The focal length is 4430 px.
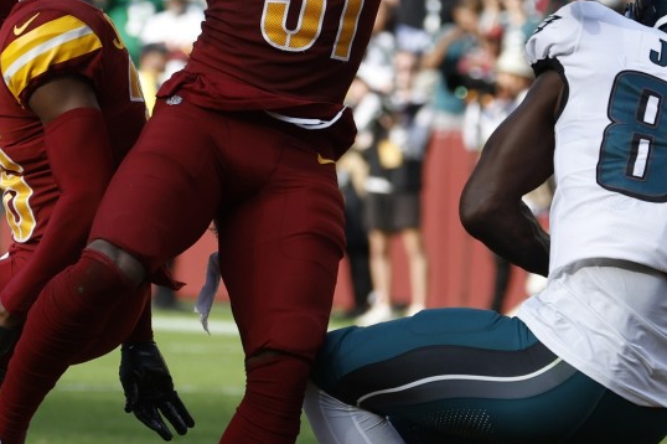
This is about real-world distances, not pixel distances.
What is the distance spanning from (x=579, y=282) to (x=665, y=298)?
0.59ft

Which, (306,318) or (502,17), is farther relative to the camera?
(502,17)

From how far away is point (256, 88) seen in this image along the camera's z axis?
9.85m

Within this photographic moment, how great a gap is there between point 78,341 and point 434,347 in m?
0.78

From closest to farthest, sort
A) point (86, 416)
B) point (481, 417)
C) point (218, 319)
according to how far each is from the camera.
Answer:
point (481, 417) → point (86, 416) → point (218, 319)

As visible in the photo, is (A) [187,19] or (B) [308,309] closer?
(B) [308,309]

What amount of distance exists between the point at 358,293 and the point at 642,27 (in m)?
23.9

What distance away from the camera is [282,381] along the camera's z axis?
9.26 metres

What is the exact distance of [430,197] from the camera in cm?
3394

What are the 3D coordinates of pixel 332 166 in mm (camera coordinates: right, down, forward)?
(-1, -125, 10046)

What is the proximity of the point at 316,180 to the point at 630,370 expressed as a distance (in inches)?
46.7

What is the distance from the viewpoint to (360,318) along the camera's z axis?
108 feet

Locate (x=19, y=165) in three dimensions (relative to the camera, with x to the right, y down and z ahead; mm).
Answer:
(-705, -127, 9927)

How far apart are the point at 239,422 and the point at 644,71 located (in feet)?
3.69

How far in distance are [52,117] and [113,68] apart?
387mm

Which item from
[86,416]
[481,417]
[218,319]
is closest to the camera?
[481,417]

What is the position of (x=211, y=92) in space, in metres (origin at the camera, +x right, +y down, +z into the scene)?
(-0.27, -0.29, 9.82)

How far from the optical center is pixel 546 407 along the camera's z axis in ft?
29.3

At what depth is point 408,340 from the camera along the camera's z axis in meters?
9.16

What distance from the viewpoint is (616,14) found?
9.41m

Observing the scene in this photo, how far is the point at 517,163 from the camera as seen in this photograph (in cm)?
915

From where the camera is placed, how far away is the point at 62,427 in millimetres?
18905

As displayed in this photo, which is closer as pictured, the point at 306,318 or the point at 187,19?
the point at 306,318
